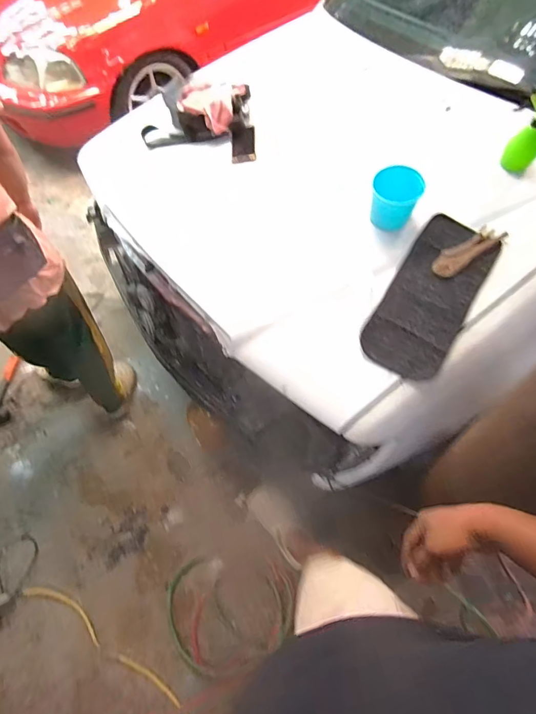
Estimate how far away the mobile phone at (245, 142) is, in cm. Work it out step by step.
Edges: (242, 125), (244, 162)
True size across the view ≈ 11.6 cm
Apparent size = √((244 − 242)² + (162 − 125)²) = 37 px
Focal length ≈ 400 px
Depth = focal length × true size ÷ apparent size = 400 × 11.6 ÷ 37 = 125.4 cm
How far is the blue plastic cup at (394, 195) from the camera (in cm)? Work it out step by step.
Edges: (396, 165), (396, 231)
True size across the view ≈ 16.6 cm
Apparent size = 231 − 165 = 66 px
Depth = focal length × true size ÷ apparent size = 400 × 16.6 ÷ 66 = 100.6 cm
